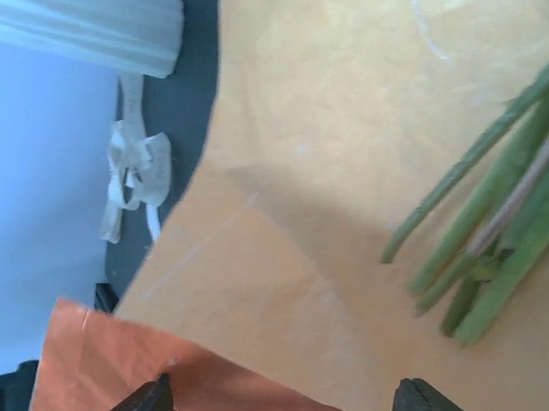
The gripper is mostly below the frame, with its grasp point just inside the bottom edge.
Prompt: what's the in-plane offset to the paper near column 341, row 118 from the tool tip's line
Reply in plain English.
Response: You'd go 2.8 cm to the right and 3.8 cm up.

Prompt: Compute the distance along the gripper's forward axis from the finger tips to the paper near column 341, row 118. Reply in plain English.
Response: About 14.5 cm.

